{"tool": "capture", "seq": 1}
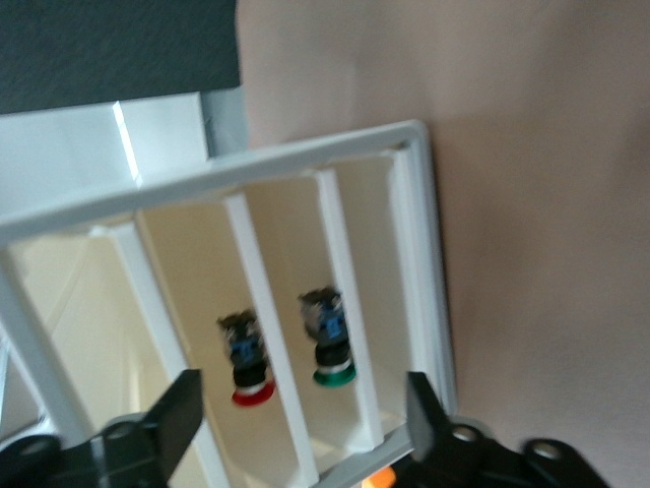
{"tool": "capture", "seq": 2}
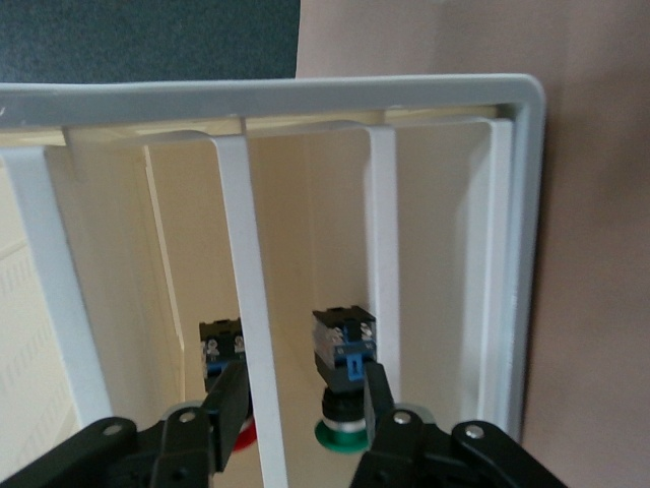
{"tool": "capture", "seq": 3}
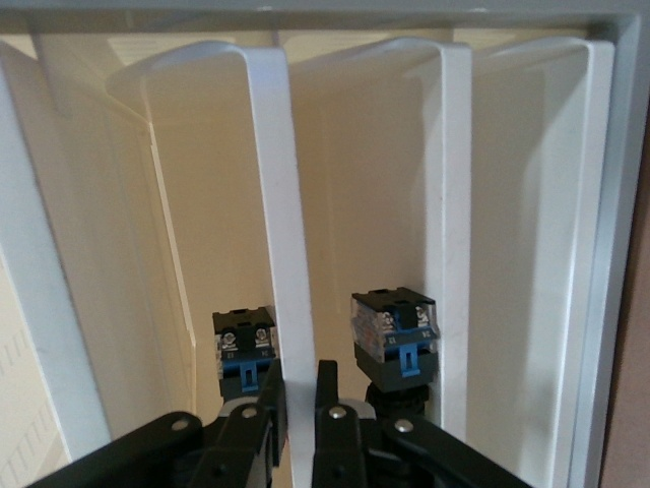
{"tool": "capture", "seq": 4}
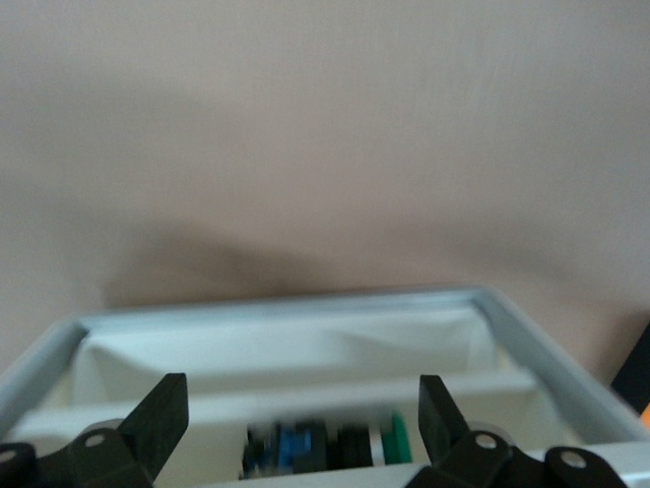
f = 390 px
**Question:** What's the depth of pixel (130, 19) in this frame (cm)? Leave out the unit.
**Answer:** 20.2

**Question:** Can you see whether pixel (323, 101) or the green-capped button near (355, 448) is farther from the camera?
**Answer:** pixel (323, 101)

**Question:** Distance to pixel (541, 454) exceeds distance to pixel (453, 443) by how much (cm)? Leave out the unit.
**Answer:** 3.1

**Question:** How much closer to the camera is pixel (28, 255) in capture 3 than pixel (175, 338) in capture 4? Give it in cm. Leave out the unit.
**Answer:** 14.6

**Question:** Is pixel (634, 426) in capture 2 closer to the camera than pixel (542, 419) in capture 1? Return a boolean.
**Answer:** True

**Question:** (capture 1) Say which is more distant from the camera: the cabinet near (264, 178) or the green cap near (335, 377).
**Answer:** green cap

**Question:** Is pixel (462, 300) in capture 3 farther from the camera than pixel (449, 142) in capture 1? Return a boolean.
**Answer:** False

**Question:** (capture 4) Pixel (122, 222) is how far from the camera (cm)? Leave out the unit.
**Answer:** 24.1

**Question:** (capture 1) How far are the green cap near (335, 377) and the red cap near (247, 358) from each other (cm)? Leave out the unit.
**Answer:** 7.5

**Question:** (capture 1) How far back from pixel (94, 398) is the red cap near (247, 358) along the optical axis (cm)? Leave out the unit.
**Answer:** 5.9

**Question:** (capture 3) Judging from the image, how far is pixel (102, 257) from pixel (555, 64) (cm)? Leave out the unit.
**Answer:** 20.0

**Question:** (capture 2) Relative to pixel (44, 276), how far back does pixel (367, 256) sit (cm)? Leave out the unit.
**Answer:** 7.2

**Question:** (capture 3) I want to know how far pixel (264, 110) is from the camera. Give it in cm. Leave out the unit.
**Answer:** 11.2

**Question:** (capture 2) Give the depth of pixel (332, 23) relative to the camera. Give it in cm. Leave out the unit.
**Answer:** 44.7

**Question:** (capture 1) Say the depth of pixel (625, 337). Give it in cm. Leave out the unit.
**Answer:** 21.7

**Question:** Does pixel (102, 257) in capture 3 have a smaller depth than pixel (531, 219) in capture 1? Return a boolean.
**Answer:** True

